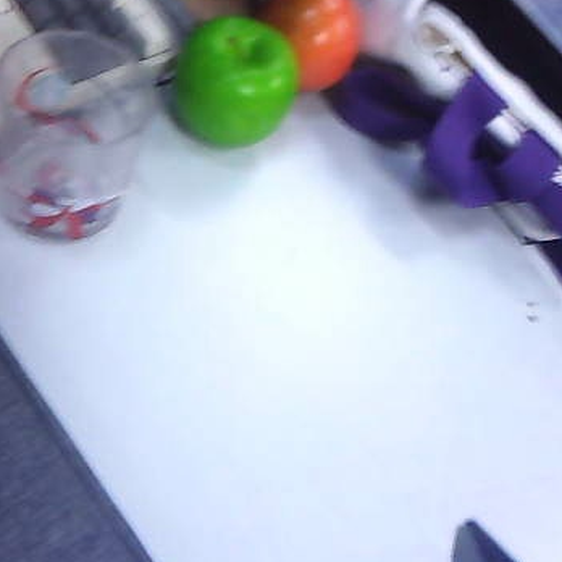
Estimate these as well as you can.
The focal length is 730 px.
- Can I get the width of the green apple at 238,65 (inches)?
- approximately 2.9 in
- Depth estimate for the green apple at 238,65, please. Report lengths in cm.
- approximately 43.9 cm
